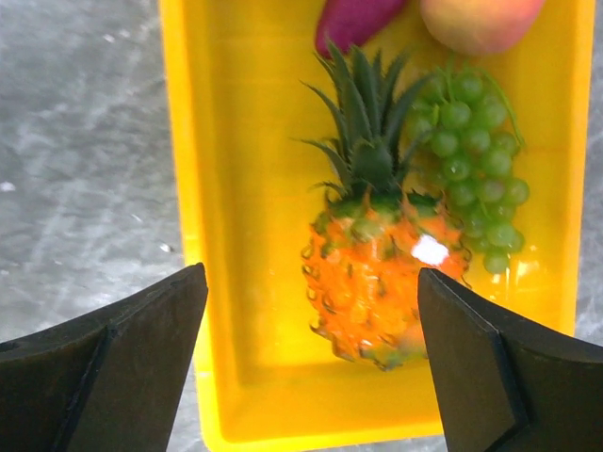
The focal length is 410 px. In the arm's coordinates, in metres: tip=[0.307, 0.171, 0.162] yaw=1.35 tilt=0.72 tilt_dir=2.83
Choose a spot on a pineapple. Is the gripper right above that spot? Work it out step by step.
Pineapple: at (385, 233)
Going straight down, the gripper lands at: (303, 218)
Offset right in the image: about 0.041 m
Offset up in the image: about 0.004 m
Image right, in the arm's axes = (cos(yaw), sin(yaw)) = (cos(1.35), sin(1.35)) = (0.219, 0.976)
Image up, in the arm's axes = (-sin(yaw), cos(yaw)) = (-0.976, 0.219)
Move = offset right * image right + offset up * image up = 0.041 * (0.219, 0.976) + 0.004 * (-0.976, 0.219) = (0.005, 0.041) m
New position = tip + move = (0.307, 0.171) + (0.005, 0.041) = (0.312, 0.212) m
Distance to move = sqrt(0.005^2 + 0.041^2) = 0.041 m
Lined up (within 0.02 m)? 0.041 >= 0.02, so no
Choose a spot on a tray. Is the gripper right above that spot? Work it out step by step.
Tray: at (288, 399)
Going straight down, the gripper lands at: (303, 218)
Offset right in the image: about -0.013 m
Offset up in the image: about -0.127 m
Image right, in the arm's axes = (cos(yaw), sin(yaw)) = (cos(1.35), sin(1.35)) = (0.219, 0.976)
Image up, in the arm's axes = (-sin(yaw), cos(yaw)) = (-0.976, 0.219)
Move = offset right * image right + offset up * image up = -0.013 * (0.219, 0.976) + (-0.127) * (-0.976, 0.219) = (0.121, -0.041) m
New position = tip + move = (0.307, 0.171) + (0.121, -0.041) = (0.428, 0.130) m
Distance to move = sqrt(0.121^2 + (-0.041)^2) = 0.128 m
Lined up (within 0.02 m)? 0.128 >= 0.02, so no
